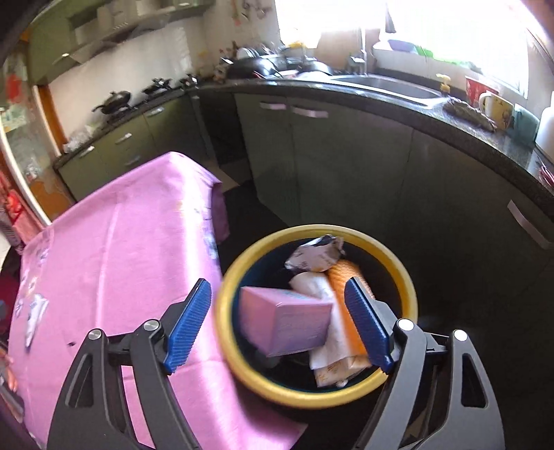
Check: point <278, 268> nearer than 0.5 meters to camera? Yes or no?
yes

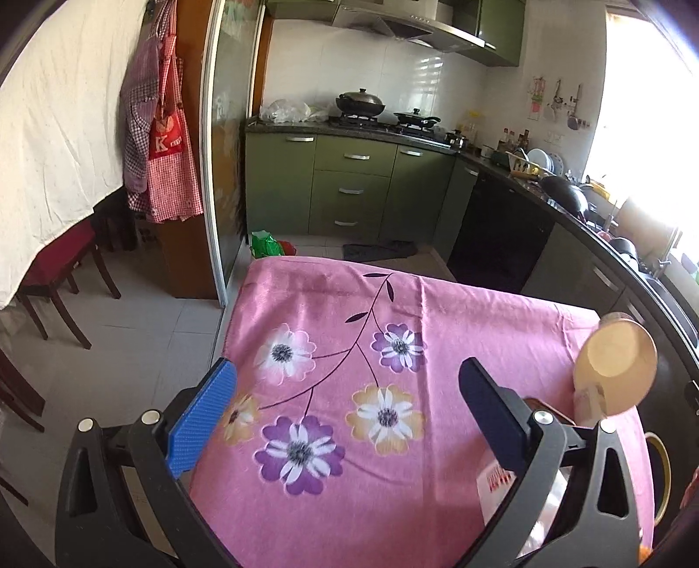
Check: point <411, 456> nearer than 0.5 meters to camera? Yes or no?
yes

